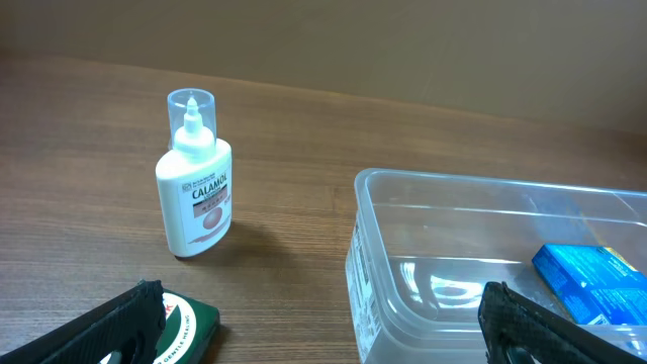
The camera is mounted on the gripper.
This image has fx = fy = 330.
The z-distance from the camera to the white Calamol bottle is 22.9 centimeters.
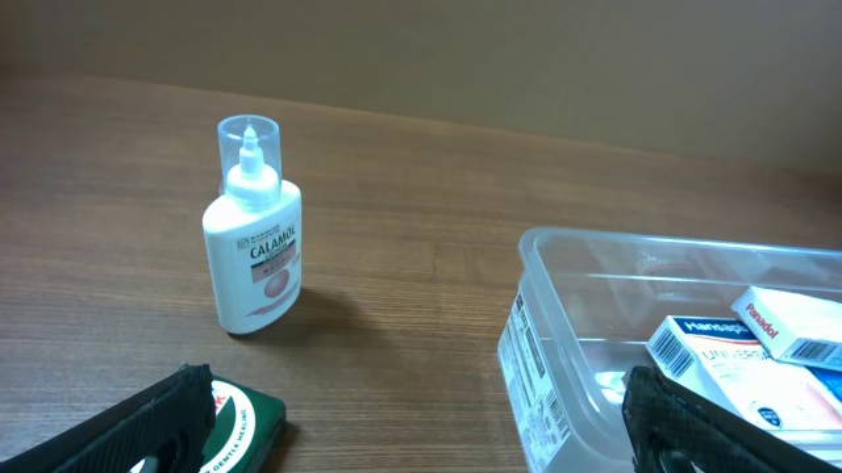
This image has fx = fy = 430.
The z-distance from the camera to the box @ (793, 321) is 27.3 centimeters.
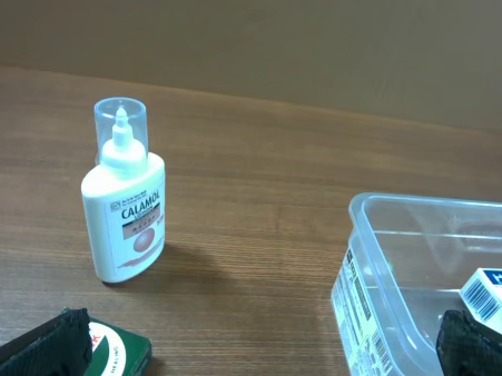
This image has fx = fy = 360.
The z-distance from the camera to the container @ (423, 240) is 28.9 centimeters.
